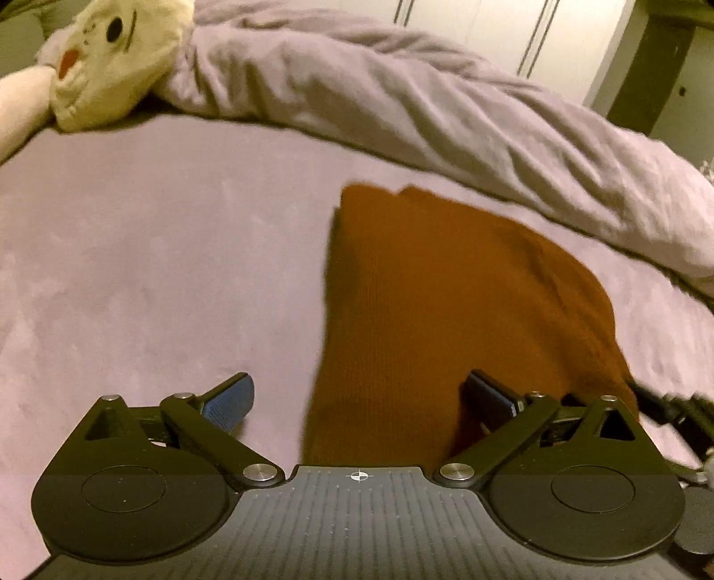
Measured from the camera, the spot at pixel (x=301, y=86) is 0.369 m away.
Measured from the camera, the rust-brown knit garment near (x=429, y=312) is 0.174 m away.
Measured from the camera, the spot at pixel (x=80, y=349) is 0.161 m away.
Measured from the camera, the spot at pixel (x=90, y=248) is 0.214 m away.
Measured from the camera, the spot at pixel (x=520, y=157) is 0.367 m away.
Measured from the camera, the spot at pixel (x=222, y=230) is 0.260 m away.
